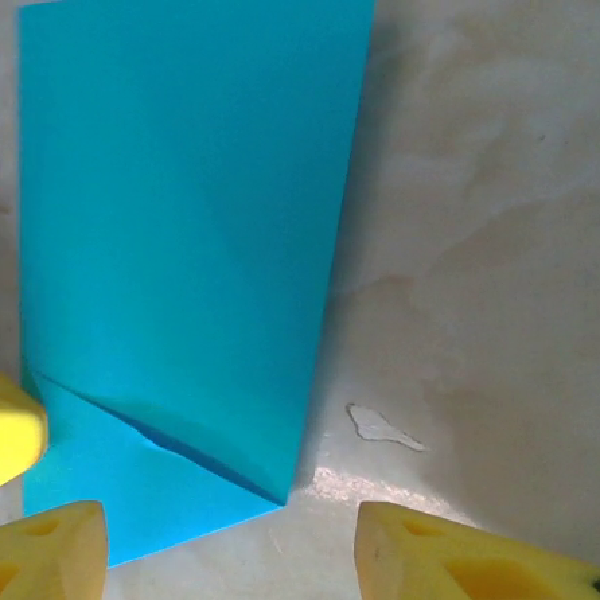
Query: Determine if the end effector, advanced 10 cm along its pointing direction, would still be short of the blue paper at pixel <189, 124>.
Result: No
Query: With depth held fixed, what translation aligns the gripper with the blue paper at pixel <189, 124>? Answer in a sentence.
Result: The gripper is lined up with the blue paper at pixel <189, 124> once it moves 0.9 cm left and 6.2 cm up.
